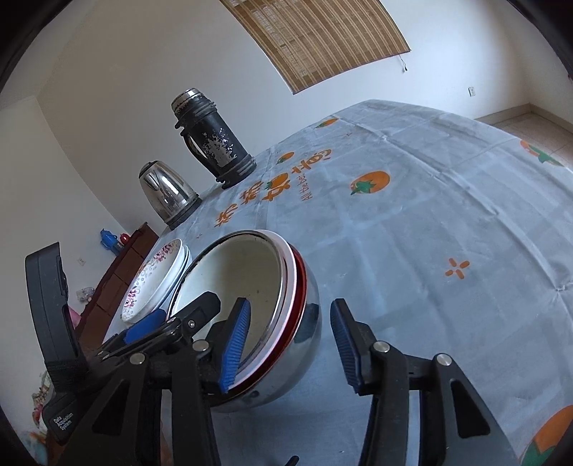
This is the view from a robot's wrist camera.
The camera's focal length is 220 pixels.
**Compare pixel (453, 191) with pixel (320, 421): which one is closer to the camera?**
Pixel (320, 421).

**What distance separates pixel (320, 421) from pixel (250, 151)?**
198.8 centimetres.

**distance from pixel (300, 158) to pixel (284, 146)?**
21.4 centimetres.

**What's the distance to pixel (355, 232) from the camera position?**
21.1 centimetres.

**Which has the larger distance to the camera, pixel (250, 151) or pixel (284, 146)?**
Pixel (250, 151).

